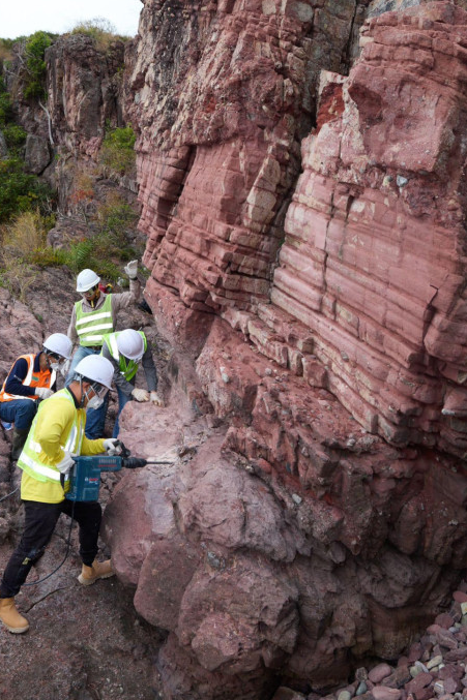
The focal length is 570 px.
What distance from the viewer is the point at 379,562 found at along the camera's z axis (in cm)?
468

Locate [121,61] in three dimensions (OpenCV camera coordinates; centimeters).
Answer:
(-337, -869, 1672)

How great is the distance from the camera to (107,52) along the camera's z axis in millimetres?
16830

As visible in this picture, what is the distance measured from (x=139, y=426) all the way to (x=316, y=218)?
9.67ft

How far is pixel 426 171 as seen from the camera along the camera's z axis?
374 centimetres

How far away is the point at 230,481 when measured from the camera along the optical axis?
481 cm

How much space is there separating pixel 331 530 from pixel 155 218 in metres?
4.83

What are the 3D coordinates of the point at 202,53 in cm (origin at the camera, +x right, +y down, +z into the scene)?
(-38, -366, 683)

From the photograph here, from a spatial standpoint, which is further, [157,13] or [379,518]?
[157,13]

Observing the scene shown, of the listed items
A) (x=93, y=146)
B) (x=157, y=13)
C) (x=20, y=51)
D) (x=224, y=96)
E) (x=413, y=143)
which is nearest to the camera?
(x=413, y=143)

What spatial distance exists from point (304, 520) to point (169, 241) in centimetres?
393

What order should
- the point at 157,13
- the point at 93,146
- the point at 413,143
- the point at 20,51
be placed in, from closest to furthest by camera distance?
the point at 413,143 < the point at 157,13 < the point at 93,146 < the point at 20,51

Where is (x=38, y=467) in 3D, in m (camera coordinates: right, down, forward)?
(-1.54, 0.93, 4.61)

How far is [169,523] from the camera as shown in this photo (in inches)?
199

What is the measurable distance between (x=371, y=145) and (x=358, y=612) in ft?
11.8

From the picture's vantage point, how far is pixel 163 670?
4.85m

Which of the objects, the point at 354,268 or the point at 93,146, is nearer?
the point at 354,268

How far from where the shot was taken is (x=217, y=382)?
5.42 meters

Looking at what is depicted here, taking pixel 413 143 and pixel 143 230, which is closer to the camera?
pixel 413 143

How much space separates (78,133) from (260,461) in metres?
15.1

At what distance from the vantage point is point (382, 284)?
4313 mm

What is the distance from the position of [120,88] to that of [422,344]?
1519 cm

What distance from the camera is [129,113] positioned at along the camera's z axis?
9126 mm
